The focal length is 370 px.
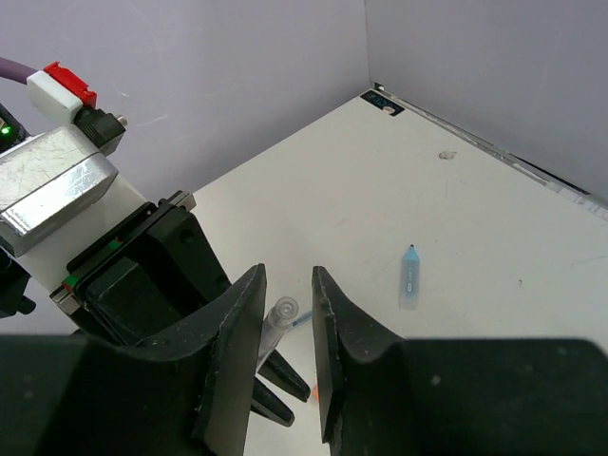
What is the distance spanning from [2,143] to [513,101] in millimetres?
667

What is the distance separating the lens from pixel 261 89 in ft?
2.39

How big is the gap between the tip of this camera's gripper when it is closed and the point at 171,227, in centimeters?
6.4

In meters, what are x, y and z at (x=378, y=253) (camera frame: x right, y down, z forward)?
(0.113, 0.030, 0.570)

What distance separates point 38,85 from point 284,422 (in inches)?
7.45

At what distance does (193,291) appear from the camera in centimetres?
18.7

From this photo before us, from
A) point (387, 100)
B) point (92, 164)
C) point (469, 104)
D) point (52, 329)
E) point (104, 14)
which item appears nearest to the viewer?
point (92, 164)

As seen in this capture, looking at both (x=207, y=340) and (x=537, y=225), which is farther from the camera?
(x=537, y=225)

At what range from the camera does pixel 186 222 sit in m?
0.18

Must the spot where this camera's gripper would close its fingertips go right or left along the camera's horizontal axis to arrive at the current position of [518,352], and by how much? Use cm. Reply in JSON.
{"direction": "right", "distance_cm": 2.6}

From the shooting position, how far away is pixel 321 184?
67.9 cm

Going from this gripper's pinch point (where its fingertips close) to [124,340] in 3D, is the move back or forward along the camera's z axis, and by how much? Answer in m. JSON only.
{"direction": "forward", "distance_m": 0.020}

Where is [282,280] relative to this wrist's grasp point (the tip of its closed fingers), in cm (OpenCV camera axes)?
(-2.7, 5.6, 42.3)

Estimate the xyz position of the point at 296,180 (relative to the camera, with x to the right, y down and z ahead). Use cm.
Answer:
(-1.4, -10.0, 69.8)

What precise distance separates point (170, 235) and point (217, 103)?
58.5 centimetres

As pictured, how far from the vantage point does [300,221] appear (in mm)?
636

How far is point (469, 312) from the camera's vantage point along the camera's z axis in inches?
19.27

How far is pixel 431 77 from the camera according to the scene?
0.71 m

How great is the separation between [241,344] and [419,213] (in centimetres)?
54.6

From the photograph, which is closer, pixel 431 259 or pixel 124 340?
pixel 124 340

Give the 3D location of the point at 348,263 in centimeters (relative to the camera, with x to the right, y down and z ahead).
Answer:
(6.7, 4.6, 56.9)

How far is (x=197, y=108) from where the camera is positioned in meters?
0.68

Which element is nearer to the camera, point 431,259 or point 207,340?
point 207,340

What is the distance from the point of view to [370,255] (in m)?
0.57

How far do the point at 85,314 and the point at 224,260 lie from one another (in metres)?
0.45

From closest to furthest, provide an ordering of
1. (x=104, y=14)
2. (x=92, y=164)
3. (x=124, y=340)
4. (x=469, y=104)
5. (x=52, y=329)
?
(x=92, y=164) < (x=124, y=340) < (x=104, y=14) < (x=52, y=329) < (x=469, y=104)

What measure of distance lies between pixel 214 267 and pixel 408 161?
0.56 metres
